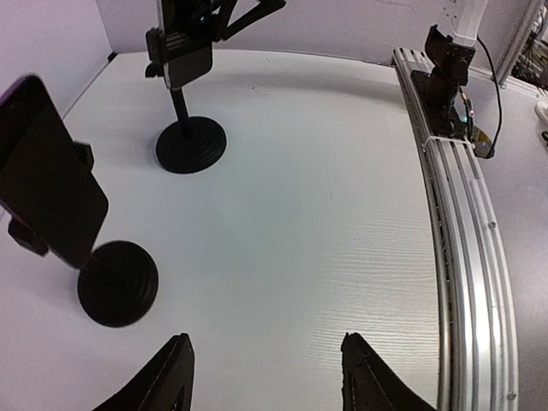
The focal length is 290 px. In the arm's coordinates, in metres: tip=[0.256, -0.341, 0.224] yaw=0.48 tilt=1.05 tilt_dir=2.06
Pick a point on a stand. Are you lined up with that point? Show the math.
Stand: at (191, 145)
Spot straight below the gripper: (267, 369)
Gap right in the picture: about -0.115 m
Gap up in the picture: about 0.302 m
Picture right, in the arm's axes = (cos(yaw), sin(yaw)) = (cos(0.48), sin(0.48)) = (0.887, 0.462)
Picture up, in the arm's axes = (-sin(yaw), cos(yaw)) = (-0.462, 0.887)
Move = gap right * picture right + gap up * picture up = -0.115 * (0.887, 0.462) + 0.302 * (-0.462, 0.887) = (-0.242, 0.215) m
Target = tip + move = (0.256, -0.341) + (-0.242, 0.215) = (0.014, -0.126) m
Distance to move = sqrt((-0.242)^2 + 0.215^2) = 0.324 m
Lined up (within 0.02 m)? 0.324 >= 0.02, so no
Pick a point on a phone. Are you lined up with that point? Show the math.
Phone: at (52, 194)
Spot straight below the gripper: (267, 369)
Gap right in the picture: about -0.143 m
Gap up in the picture: about 0.085 m
Picture right, in the arm's axes = (cos(yaw), sin(yaw)) = (cos(0.48), sin(0.48)) = (0.887, 0.462)
Picture up, in the arm's axes = (-sin(yaw), cos(yaw)) = (-0.462, 0.887)
Move = gap right * picture right + gap up * picture up = -0.143 * (0.887, 0.462) + 0.085 * (-0.462, 0.887) = (-0.166, 0.009) m
Target = tip + move = (0.256, -0.341) + (-0.166, 0.009) = (0.090, -0.332) m
Distance to move = sqrt((-0.166)^2 + 0.009^2) = 0.166 m
Lined up (within 0.02 m)? 0.166 >= 0.02, so no
